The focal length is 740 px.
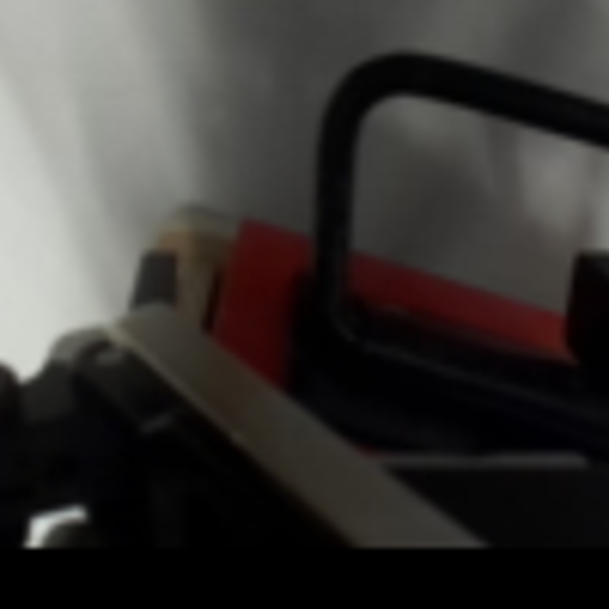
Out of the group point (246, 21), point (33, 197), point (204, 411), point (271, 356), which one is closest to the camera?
point (204, 411)

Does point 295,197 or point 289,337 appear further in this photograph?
point 295,197

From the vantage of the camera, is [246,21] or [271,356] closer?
[271,356]

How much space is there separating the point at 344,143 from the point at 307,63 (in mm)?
45

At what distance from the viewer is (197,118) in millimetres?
195

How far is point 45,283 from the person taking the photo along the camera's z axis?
0.719 feet

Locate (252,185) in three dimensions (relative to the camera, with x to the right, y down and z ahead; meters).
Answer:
(-0.015, -0.033, 0.204)

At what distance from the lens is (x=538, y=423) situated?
15.7 cm

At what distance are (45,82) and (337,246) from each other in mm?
96

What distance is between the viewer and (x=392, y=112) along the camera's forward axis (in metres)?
0.194

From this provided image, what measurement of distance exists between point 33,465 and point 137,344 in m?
0.022

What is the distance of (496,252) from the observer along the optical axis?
214 millimetres

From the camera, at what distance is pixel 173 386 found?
0.315 ft

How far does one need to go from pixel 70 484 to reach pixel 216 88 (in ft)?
0.384

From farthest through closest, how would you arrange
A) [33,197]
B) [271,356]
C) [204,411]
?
[33,197]
[271,356]
[204,411]

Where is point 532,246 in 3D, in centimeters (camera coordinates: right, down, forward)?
(6.3, -1.7, 21.3)

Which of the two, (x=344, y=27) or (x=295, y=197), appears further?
(x=295, y=197)

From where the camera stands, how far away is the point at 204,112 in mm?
194

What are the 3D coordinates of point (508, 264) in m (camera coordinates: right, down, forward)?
(0.057, -0.012, 0.215)

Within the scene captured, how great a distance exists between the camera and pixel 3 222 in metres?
0.210

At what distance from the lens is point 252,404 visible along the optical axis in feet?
0.303

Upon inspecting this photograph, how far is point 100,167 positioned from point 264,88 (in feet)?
0.172

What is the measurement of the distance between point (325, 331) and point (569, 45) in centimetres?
9.9
